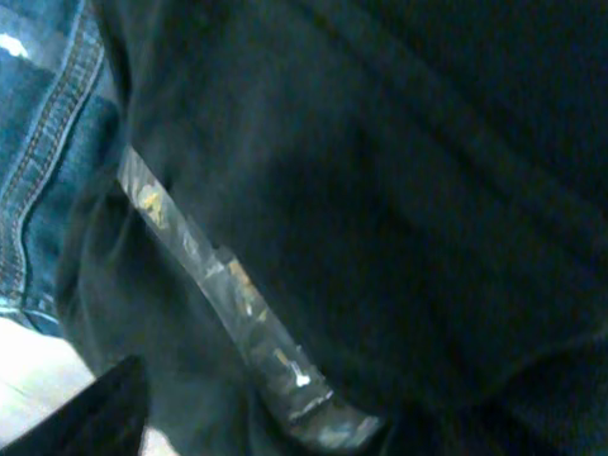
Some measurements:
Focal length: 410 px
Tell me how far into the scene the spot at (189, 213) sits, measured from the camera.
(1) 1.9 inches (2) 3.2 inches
2
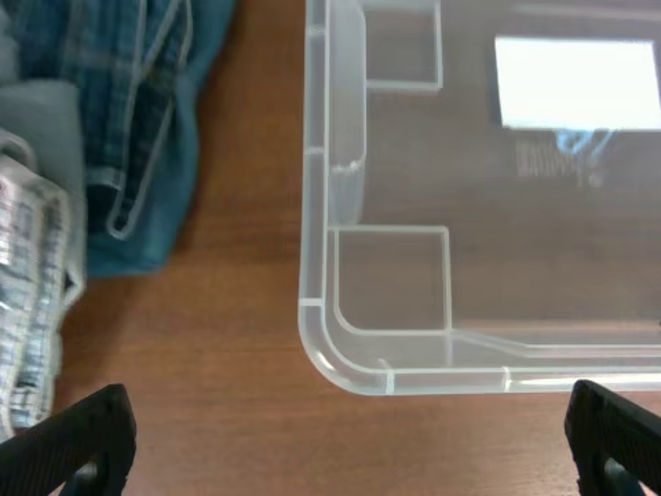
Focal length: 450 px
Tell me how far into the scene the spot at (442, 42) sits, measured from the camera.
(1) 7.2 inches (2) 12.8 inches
2
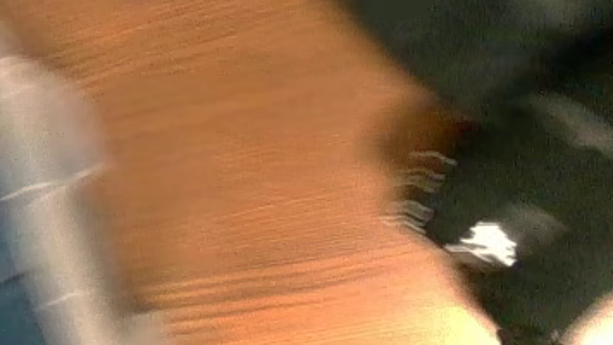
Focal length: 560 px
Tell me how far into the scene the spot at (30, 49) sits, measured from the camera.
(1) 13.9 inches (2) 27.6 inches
1
